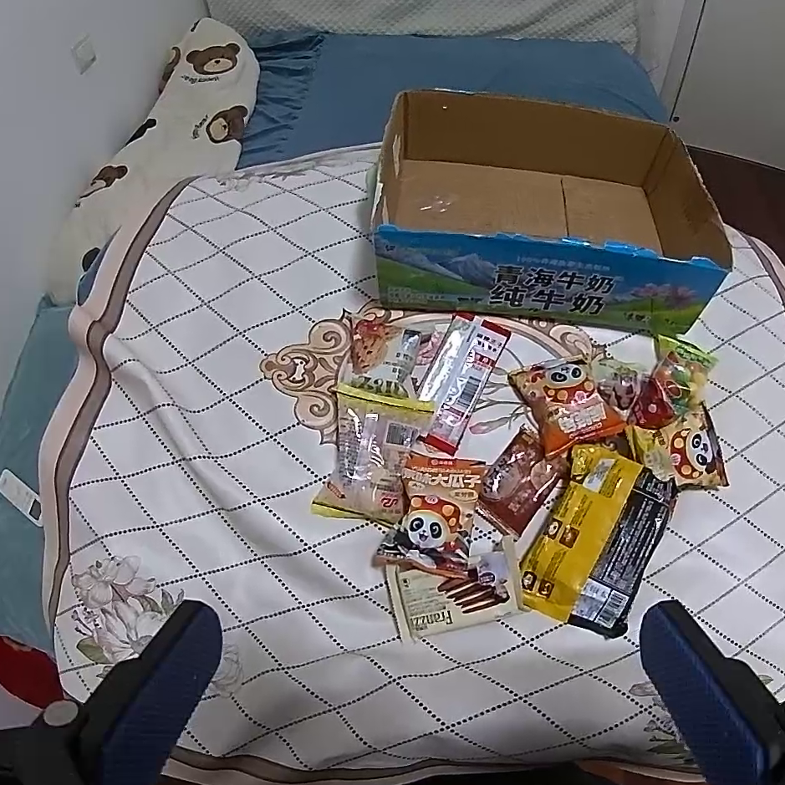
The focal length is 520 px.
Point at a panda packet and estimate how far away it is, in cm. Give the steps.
Pixel: (440, 487)
Edge pixels: (420, 569), (438, 457)
Size in pixels = √((438 - 420)² + (569 - 457)²) = 113 px
Physical size ≈ 9.1 cm
Depth = focal length · physical size / size in pixels = 520 · 9.1 / 113 = 41.9 cm
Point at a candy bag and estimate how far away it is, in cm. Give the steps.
Pixel: (570, 412)
Edge pixels: (548, 362), (586, 441)
Size in pixels = √((586 - 548)² + (441 - 362)²) = 88 px
Physical size ≈ 7.6 cm
Depth = focal length · physical size / size in pixels = 520 · 7.6 / 88 = 44.9 cm
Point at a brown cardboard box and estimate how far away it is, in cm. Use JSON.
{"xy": [509, 205], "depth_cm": 48.4}
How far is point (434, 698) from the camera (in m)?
0.344
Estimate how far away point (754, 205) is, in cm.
153.8
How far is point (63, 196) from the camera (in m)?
0.866
